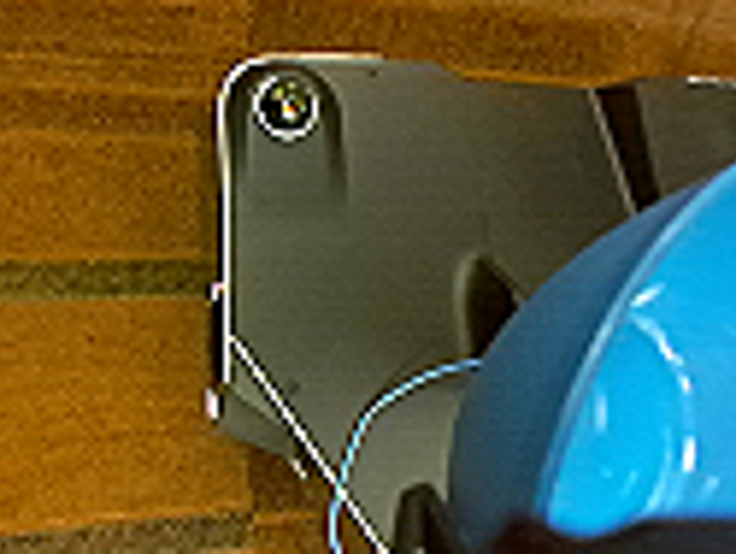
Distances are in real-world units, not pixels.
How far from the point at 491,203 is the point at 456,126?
7.8 centimetres

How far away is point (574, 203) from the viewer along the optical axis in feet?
1.742

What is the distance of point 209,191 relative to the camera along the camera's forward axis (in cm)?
70.8

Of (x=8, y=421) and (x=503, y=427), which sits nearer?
(x=503, y=427)

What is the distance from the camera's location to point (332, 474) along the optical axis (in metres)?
0.384

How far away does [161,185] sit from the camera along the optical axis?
0.699 metres

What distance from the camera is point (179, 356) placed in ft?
2.237

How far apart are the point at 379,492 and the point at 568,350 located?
31.1cm

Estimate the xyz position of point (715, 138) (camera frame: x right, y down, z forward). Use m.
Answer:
(0.366, -0.146, 0.578)

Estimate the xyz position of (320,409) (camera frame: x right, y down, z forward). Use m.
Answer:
(-0.035, 0.098, 0.395)

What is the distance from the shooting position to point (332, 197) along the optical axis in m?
0.438

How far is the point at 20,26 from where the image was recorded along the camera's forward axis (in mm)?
678

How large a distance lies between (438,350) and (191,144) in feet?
1.569

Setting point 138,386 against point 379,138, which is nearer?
point 379,138

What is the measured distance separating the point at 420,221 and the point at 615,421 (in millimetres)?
306

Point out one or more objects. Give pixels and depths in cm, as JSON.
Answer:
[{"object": "vivid blue bowl", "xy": [680, 386], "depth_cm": 17.0}]

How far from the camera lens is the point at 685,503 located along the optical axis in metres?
0.164

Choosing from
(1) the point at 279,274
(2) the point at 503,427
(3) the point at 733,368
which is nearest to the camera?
(2) the point at 503,427
